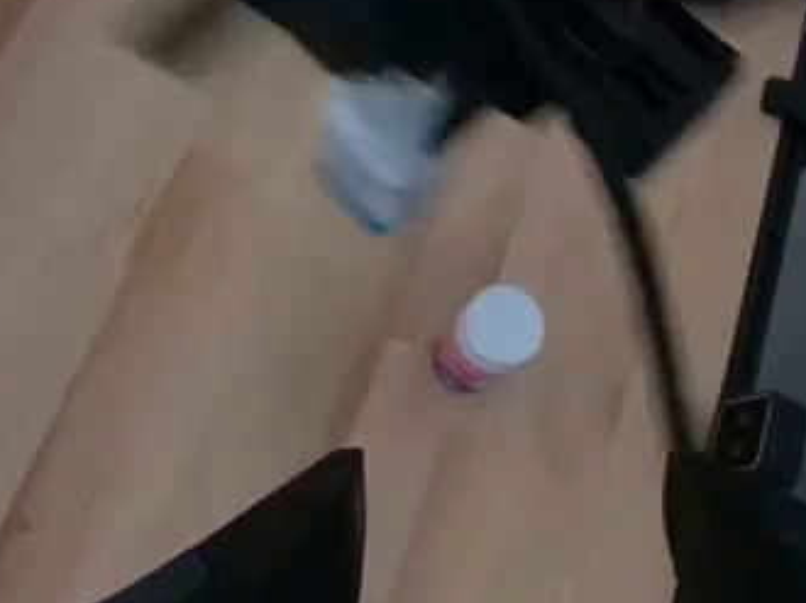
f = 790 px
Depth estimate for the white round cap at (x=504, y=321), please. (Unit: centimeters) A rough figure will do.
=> 37 cm from the camera.
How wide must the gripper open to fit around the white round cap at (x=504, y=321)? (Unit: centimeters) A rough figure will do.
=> 4 cm wide.
